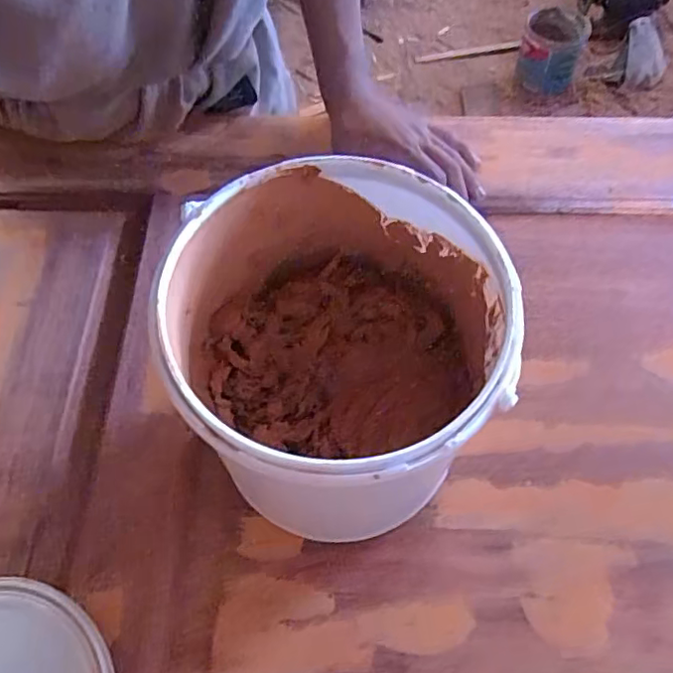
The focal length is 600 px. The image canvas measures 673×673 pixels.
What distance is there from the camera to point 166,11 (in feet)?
1.198

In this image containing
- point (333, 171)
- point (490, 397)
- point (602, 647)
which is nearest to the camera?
point (490, 397)

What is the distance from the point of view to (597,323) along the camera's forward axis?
496mm

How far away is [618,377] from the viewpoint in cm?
46.5

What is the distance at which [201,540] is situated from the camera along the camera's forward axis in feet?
1.354

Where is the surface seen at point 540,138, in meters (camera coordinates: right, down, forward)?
(0.203, -0.197, 0.594)

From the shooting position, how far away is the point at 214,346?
372mm

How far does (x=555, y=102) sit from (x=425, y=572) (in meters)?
1.957

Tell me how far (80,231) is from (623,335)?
47.8 centimetres

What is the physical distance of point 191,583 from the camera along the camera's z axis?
40.1 cm

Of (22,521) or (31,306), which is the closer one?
(22,521)

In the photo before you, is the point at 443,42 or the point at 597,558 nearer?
the point at 597,558

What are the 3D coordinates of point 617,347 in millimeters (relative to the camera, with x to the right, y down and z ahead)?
(226, 9, 480)

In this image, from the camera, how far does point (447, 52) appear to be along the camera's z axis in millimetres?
2165

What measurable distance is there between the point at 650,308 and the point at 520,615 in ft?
0.896

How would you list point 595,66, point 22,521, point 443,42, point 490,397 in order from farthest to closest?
point 443,42, point 595,66, point 22,521, point 490,397

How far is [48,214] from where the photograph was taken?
21.68 inches

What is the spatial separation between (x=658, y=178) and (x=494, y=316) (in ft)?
1.179

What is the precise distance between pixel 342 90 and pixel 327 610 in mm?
434

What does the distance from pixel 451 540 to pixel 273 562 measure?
4.86 inches

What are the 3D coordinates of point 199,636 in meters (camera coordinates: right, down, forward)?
(-0.089, 0.194, 0.387)

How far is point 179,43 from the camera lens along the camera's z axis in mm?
403

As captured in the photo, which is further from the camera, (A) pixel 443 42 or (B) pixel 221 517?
(A) pixel 443 42
